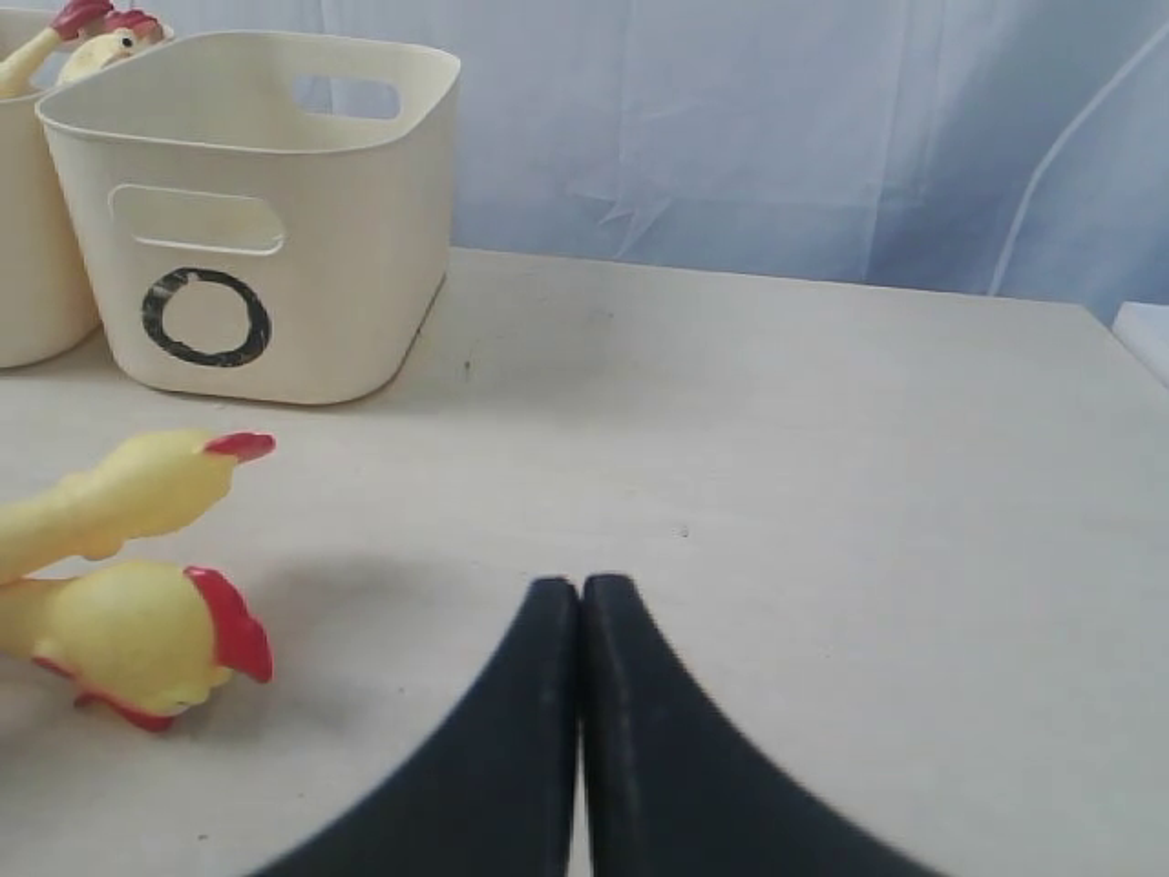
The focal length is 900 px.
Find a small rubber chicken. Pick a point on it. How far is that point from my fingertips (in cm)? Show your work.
Where the fingertips would meet: at (577, 639), depth ≈ 12.0 cm
Small rubber chicken: at (148, 634), depth ≈ 29.6 cm
Ahead = object depth − fingertip depth = 29.6 − 12.0 = 17.6 cm
Right of the fingertips ≈ -14.0 cm
Down from the fingertips ≈ 4.4 cm
Distance = √(ahead² + right² + down²) = √(17.6² + (-14.0)² + 4.4²) = 22.9 cm
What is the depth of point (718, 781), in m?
0.070
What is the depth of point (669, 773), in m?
0.072
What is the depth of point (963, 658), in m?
0.374
